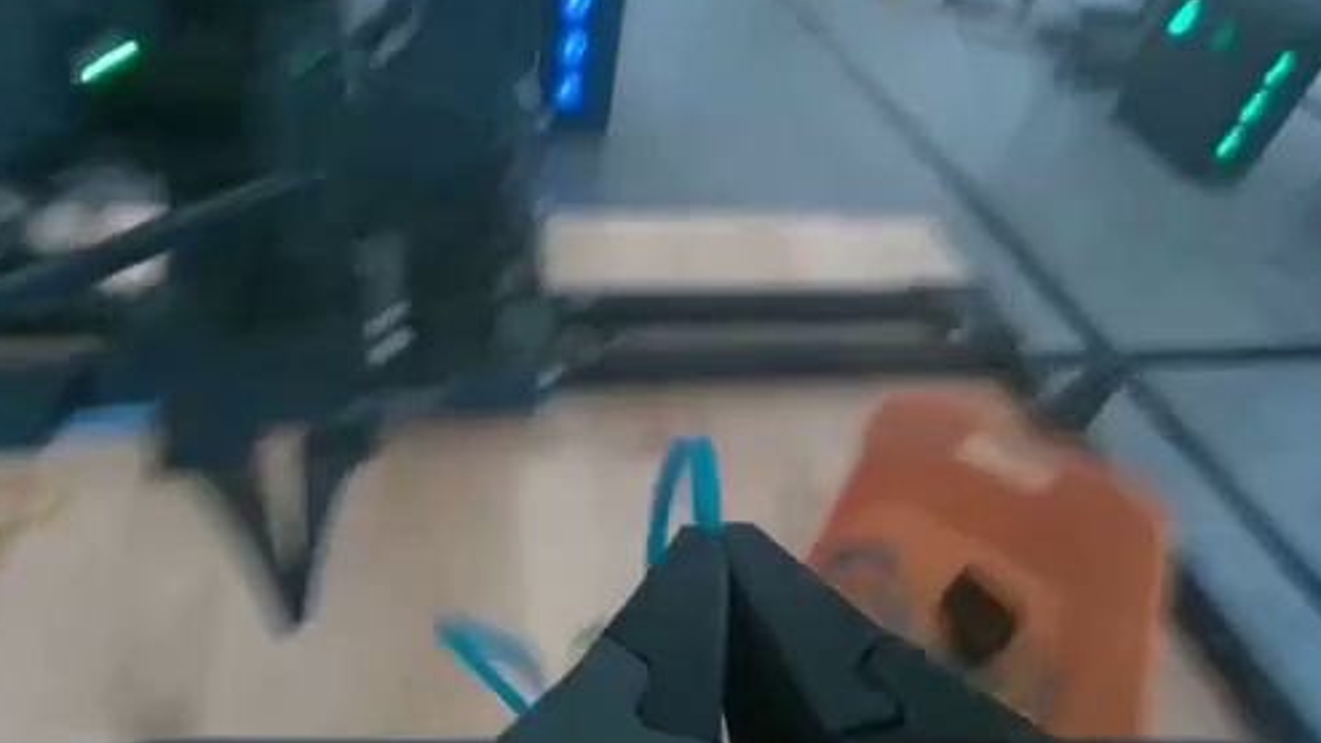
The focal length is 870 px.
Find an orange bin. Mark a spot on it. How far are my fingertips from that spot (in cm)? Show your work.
Where the fingertips would meet: pixel (706, 589), depth ≈ 10.9 cm
Orange bin: pixel (990, 543), depth ≈ 46.5 cm
Ahead = object depth - fingertip depth = 46.5 - 10.9 = 35.6 cm
Right of the fingertips ≈ 18.8 cm
Down from the fingertips ≈ 3.7 cm
Straight-line distance = √(ahead² + right² + down²) = √(35.6² + 18.8² + 3.7²) = 40.4 cm
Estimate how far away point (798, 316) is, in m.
0.580
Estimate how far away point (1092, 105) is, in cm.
321.7
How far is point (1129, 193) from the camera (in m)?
2.721
